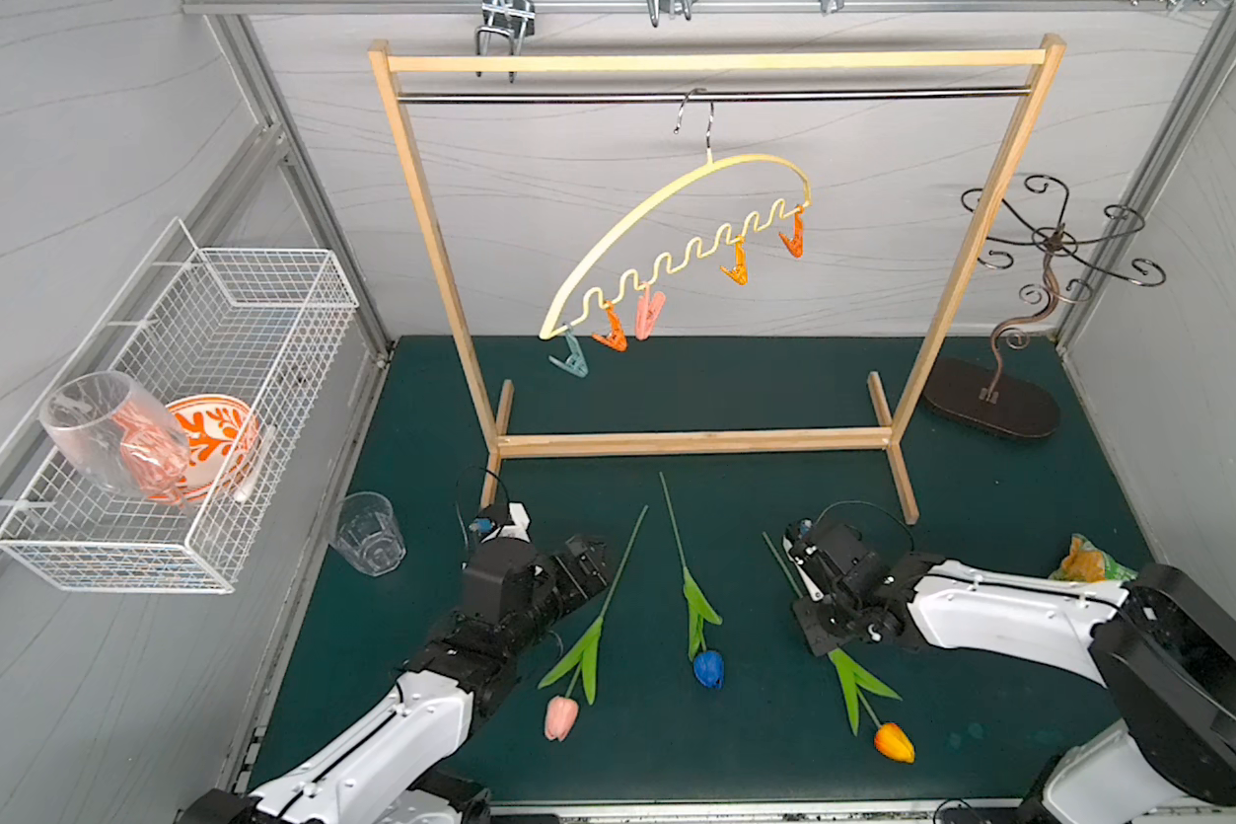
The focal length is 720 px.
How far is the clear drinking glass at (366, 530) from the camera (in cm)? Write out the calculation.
Edges: (366, 489), (366, 571)
Real span: about 11.0 cm
Apparent span = 571 - 489 = 82 px
Depth = focal length * real span / apparent span = 720 * 11.0 / 82 = 96.6 cm
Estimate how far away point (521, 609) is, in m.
0.692
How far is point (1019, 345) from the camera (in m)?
1.048
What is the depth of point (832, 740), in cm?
82.8
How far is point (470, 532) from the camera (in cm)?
77.9
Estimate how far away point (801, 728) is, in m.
0.831
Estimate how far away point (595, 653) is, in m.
0.881
